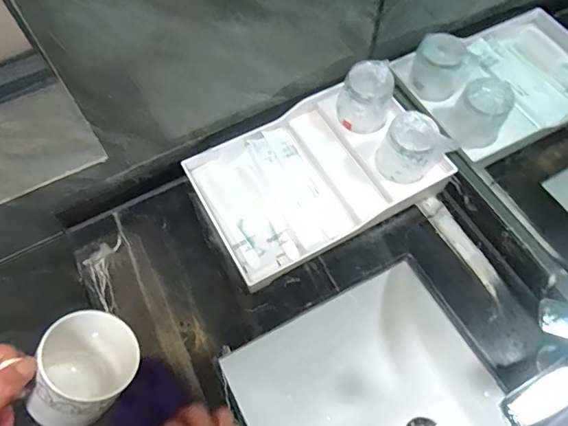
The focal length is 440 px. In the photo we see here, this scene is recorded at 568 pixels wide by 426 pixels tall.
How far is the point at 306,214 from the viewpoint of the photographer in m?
0.618

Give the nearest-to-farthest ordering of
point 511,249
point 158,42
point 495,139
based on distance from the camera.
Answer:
point 158,42 → point 511,249 → point 495,139

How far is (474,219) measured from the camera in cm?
62.0

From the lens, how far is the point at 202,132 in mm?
650

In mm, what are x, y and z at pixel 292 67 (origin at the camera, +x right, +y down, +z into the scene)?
(13, -213, 650)

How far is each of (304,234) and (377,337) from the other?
0.201 m

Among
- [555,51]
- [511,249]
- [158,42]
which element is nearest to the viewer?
[158,42]

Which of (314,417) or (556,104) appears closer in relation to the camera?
(314,417)

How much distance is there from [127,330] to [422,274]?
393 millimetres

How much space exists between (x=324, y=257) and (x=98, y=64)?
14.37 inches

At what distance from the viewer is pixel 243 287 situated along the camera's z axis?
589 millimetres

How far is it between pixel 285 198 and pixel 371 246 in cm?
13.9

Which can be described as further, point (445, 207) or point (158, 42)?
point (445, 207)

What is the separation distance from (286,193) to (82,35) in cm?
31.7

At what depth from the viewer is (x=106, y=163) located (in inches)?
23.45

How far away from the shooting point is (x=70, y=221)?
628 millimetres

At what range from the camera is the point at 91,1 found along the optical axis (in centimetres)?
42.5

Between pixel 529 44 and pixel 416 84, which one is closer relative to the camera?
pixel 416 84

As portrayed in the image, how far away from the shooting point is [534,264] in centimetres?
56.2

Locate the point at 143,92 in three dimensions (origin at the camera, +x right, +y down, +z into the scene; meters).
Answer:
(-0.173, -0.148, 0.545)

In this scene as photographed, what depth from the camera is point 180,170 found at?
0.651 metres

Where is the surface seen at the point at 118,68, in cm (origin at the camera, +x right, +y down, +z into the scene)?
(-18.9, -16.5, 50.4)

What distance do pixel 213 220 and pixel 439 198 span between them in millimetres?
337
